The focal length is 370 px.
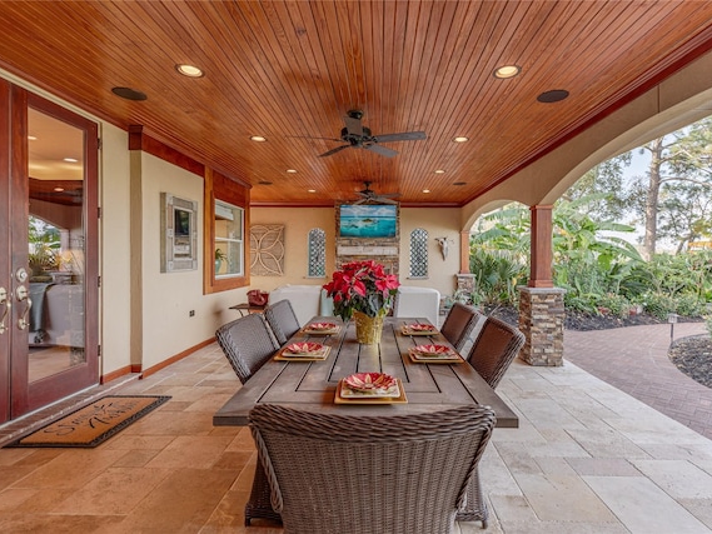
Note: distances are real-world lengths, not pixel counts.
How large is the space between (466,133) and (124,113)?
3.58 meters

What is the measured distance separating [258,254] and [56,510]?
783 cm

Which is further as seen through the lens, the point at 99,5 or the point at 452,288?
the point at 452,288

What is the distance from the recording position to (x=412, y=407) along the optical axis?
4.84 feet

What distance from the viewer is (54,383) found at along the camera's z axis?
134 inches

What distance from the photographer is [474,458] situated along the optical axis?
1075mm

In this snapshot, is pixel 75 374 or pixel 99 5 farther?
pixel 75 374

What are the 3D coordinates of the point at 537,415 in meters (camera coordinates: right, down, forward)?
(1.60, 1.31, 3.20)

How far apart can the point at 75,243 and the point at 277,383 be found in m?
3.05

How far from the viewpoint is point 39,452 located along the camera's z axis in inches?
106

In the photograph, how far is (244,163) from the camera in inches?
226

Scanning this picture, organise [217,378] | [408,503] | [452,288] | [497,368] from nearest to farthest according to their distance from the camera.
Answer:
[408,503] < [497,368] < [217,378] < [452,288]

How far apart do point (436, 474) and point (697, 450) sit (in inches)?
108

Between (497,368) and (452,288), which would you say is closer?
(497,368)

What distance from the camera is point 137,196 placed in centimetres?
430

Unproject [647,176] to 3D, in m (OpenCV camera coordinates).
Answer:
(8.50, -2.63, 10.46)

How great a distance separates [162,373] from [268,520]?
10.1 feet

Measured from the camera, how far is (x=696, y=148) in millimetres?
8764

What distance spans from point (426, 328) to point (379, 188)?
5.20 metres

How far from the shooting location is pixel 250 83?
122 inches

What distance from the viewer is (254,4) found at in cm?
212

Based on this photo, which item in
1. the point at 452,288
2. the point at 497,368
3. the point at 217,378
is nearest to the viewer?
the point at 497,368

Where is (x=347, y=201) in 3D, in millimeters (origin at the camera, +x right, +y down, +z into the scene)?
(-199, -1599, 9160)
